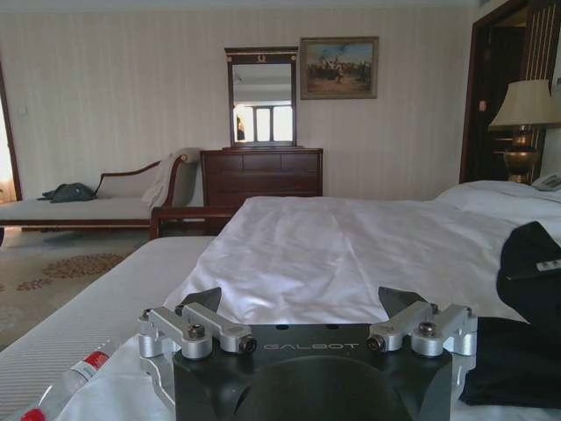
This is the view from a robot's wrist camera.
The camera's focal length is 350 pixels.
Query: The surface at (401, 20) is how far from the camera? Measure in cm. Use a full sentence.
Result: The surface at (401, 20) has a depth from the camera of 346.0 centimetres.
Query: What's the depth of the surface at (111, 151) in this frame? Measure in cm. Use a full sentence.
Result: In this image, the depth of the surface at (111, 151) is roughly 367.9 centimetres.
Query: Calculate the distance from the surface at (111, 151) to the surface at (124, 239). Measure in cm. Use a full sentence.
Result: The segment joining the surface at (111, 151) and the surface at (124, 239) has a length of 102.4 centimetres.
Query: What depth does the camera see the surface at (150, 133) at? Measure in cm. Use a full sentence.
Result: From the lens, the surface at (150, 133) is about 365.0 centimetres away.
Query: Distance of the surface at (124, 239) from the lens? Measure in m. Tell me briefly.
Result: The surface at (124, 239) sits 3.334 metres from the camera.
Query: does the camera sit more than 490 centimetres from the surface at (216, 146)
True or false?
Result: false
